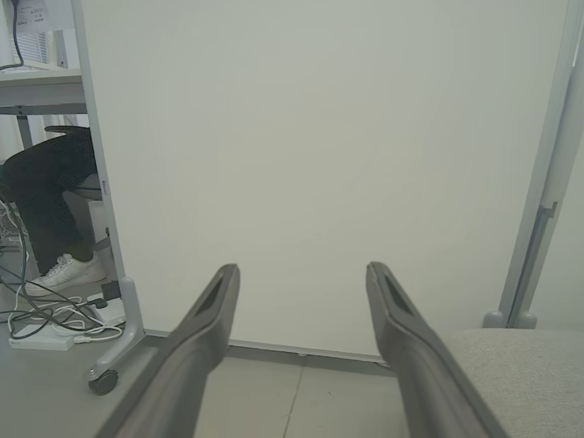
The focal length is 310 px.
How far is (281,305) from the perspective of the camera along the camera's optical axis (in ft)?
2.638

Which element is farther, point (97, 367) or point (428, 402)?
point (97, 367)

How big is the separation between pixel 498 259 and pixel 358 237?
31.5 cm

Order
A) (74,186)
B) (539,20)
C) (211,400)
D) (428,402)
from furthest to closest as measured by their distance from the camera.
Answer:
(74,186) → (211,400) → (539,20) → (428,402)

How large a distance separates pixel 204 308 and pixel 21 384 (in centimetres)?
107.1

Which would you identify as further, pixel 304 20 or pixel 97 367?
pixel 97 367

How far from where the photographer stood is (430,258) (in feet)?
2.320

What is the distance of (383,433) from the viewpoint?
654 mm

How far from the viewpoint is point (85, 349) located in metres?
0.939

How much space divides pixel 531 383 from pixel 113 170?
0.902m

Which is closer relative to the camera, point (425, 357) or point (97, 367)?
point (425, 357)

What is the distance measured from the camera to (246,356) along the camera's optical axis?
2.982 feet

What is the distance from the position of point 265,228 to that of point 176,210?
22.8 cm

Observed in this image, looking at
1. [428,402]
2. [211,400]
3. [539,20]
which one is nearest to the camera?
[428,402]

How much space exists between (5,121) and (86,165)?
1333 millimetres

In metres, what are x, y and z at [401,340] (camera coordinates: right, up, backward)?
(0.028, -0.031, -0.077)

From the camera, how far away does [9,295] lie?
1227 millimetres

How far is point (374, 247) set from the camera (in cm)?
72.2

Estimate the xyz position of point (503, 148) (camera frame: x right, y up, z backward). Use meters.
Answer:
(0.423, 0.142, -0.625)

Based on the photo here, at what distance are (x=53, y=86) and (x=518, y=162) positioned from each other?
1.109m

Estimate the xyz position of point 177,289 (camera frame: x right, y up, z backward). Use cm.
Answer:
(-31.3, -19.5, -84.8)

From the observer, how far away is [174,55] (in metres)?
0.688

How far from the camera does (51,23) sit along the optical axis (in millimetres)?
934
